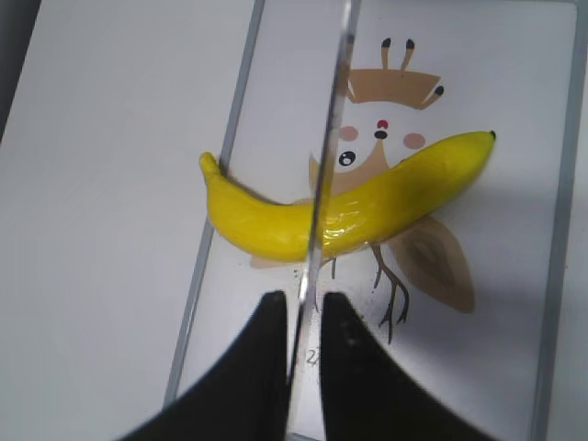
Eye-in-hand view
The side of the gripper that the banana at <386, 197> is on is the right.
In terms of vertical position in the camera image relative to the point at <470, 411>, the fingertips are further up.
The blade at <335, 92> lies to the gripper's right.
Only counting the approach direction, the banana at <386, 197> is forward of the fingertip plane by 5.4 inches.
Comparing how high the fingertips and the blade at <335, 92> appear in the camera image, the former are lower.
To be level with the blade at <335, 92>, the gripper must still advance 8.5 inches.
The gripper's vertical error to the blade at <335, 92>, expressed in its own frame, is 1.5 inches up.
